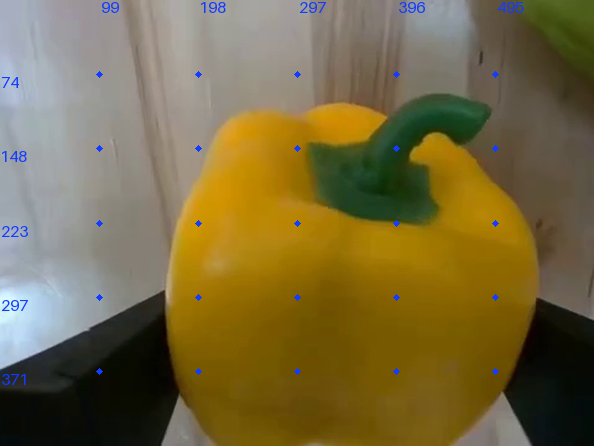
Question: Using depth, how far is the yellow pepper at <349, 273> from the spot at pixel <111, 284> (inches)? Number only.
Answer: 5

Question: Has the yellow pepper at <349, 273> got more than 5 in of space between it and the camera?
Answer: No

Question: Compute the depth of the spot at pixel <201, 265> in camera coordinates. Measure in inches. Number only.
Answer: 3

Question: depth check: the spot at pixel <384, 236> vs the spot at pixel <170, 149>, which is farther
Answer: spot at pixel <170, 149>

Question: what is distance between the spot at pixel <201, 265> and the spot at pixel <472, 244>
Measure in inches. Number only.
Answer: 2

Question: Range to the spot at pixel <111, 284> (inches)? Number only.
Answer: 6

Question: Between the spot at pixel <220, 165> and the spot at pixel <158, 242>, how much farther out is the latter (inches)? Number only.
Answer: 3

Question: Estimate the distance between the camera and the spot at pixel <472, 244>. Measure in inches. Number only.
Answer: 3

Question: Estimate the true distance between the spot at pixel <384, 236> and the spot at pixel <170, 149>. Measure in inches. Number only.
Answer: 4

